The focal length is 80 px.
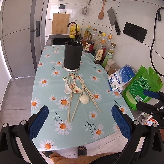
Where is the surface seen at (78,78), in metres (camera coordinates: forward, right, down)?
(0.450, -0.017, -0.022)

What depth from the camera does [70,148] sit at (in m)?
0.193

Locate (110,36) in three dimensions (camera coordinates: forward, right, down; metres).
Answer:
(0.480, 0.213, -0.338)

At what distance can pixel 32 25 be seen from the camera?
811mm

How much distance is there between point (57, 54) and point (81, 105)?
1.611 ft

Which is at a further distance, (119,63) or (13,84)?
(13,84)

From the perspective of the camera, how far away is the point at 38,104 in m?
0.285

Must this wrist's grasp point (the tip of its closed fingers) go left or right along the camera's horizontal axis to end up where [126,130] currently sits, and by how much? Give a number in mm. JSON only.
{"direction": "right", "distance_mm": 52}

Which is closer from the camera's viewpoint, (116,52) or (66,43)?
(66,43)

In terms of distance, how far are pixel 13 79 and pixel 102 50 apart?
196.3 centimetres

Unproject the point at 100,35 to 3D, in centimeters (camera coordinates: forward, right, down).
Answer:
(59.0, 16.5, -40.9)

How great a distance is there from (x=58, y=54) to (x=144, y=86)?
66.1cm

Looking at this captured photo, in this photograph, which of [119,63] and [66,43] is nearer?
[66,43]

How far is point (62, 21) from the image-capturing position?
921 millimetres

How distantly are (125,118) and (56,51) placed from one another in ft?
2.404

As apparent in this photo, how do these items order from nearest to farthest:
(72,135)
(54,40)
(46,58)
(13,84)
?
(72,135), (46,58), (54,40), (13,84)

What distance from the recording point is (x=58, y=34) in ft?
3.489

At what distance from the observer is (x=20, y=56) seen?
42.81 inches

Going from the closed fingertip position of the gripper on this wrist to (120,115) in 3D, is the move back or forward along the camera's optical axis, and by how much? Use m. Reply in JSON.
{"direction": "back", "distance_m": 0.047}

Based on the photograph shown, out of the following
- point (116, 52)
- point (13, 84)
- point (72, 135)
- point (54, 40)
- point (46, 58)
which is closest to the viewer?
point (72, 135)

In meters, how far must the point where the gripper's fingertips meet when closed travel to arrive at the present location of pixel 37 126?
0.079

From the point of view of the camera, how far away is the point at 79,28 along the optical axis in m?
1.051

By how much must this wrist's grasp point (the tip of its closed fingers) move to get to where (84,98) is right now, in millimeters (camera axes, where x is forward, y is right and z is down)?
(213, 11, 33)

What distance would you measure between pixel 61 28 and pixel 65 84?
1093mm

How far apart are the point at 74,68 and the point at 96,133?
0.376 metres

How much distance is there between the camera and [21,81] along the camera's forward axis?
138.0 cm

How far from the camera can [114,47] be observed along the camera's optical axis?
18.99 inches
